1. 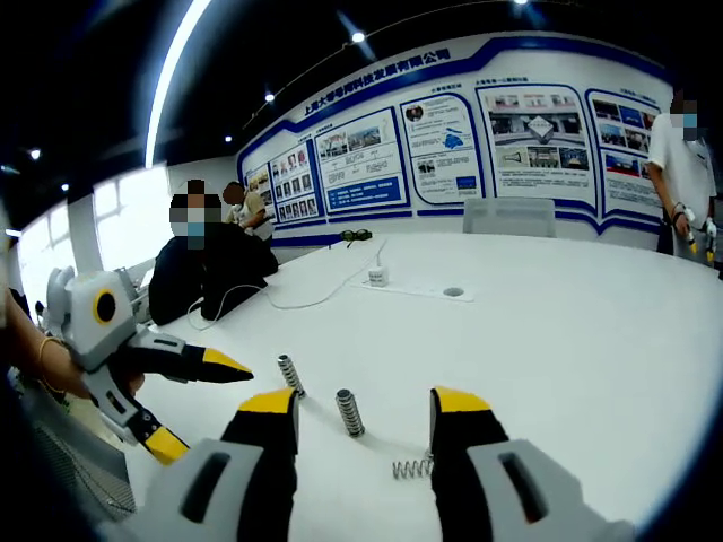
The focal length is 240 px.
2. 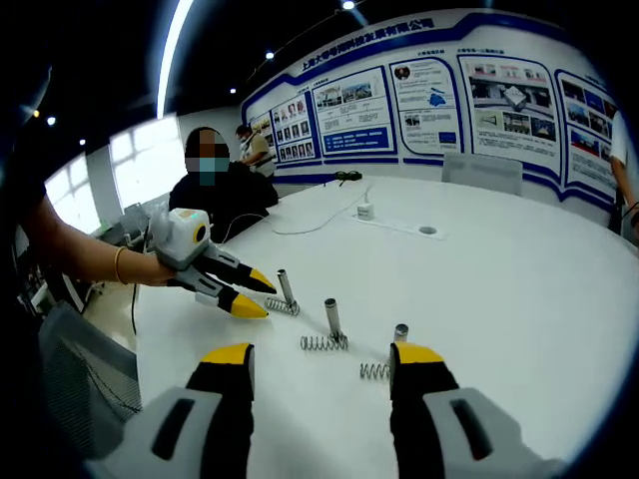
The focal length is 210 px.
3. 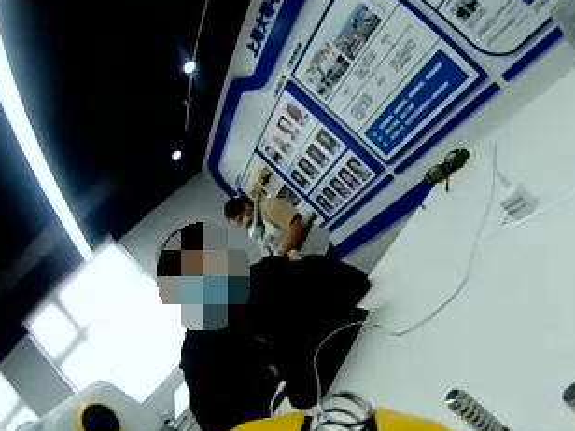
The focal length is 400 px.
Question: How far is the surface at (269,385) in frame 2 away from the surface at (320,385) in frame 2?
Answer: roughly 0.05m

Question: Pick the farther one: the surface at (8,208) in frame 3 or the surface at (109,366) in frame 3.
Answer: It would be the surface at (109,366) in frame 3.

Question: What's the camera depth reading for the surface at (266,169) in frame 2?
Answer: It's about 2.48m away.

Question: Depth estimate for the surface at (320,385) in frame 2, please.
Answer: About 0.17m from the camera.

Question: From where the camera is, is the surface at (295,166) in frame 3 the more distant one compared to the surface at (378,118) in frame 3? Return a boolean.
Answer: True

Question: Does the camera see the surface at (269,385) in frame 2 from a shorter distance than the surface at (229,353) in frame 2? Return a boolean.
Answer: False

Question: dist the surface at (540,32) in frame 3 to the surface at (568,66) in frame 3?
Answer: ~0.24m

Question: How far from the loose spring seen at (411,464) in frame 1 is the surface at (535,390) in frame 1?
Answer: Around 0.15m.

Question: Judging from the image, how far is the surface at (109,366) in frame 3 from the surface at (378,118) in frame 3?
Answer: 3.96m

